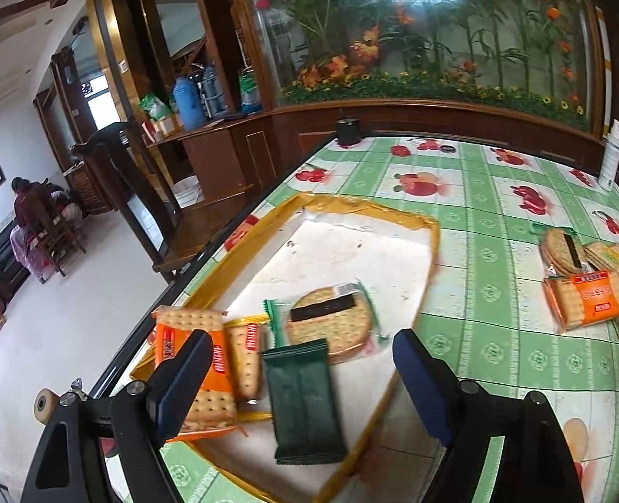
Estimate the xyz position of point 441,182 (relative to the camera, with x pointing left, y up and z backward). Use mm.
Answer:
(-219, 115, -396)

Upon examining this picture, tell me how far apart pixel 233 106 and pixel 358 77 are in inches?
28.99

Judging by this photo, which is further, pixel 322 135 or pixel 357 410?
pixel 322 135

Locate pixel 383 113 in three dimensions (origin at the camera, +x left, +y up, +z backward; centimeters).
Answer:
(-35.4, 65.6, -111.7)

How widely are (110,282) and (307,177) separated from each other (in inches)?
78.31

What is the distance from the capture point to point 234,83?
128.7cm

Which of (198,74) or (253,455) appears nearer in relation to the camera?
(253,455)

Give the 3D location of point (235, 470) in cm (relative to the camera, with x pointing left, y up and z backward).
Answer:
(5.3, -16.0, -14.1)

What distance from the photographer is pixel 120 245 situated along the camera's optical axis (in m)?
2.09

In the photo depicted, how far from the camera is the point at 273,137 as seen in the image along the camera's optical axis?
1410mm

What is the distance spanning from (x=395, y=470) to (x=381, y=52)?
1.38m

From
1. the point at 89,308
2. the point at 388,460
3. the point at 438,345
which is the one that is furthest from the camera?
the point at 89,308

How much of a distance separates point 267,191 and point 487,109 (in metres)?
1.11

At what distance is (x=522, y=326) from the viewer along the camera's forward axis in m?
0.18

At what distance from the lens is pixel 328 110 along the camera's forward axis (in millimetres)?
1207

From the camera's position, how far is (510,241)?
0.877ft

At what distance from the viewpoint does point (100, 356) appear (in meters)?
1.13

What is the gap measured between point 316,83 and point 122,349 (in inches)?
53.94

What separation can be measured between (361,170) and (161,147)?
1834 millimetres

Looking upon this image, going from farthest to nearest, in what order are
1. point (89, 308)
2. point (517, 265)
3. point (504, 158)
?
point (89, 308), point (504, 158), point (517, 265)

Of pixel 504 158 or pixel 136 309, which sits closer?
pixel 504 158

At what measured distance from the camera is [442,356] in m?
0.19

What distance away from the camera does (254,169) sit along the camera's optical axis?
1.49 meters
